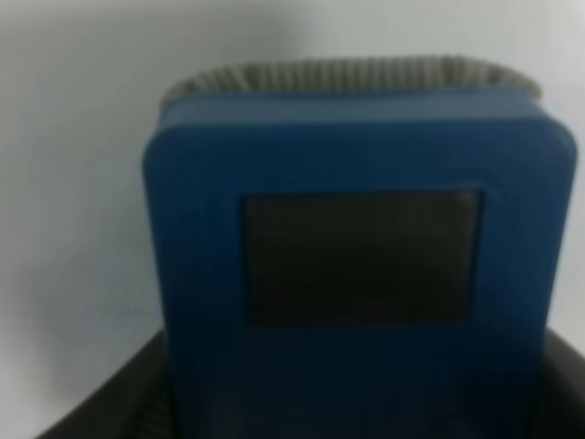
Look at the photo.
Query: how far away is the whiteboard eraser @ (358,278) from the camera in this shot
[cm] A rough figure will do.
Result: 9 centimetres or so.
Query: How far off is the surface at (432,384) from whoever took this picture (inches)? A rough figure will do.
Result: 4 inches, roughly.
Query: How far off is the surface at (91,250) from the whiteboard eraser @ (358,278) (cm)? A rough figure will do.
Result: Roughly 7 centimetres in a straight line.
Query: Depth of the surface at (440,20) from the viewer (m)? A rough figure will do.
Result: It's about 0.13 metres away.
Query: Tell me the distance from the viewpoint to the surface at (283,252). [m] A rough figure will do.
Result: The depth is 0.08 metres.
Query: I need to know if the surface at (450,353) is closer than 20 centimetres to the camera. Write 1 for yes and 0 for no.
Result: 1
